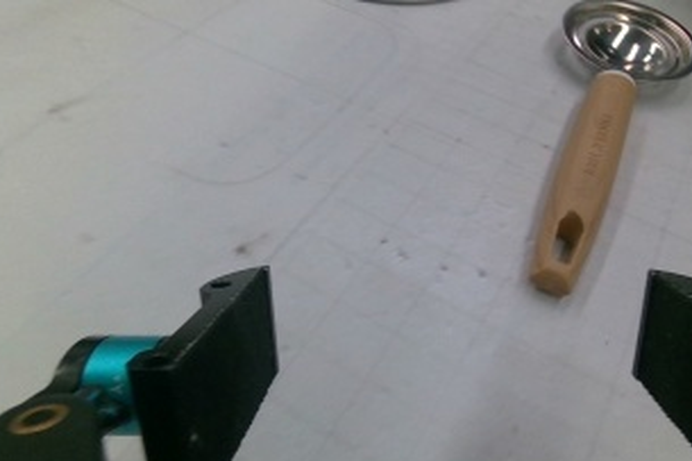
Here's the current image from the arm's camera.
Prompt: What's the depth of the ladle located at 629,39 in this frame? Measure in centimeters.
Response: 26.8 centimeters

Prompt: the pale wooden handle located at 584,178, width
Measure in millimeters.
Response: 21 millimeters

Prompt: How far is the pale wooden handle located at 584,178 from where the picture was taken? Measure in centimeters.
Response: 19.2 centimeters

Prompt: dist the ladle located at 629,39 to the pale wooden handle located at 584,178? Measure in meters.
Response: 0.129 meters

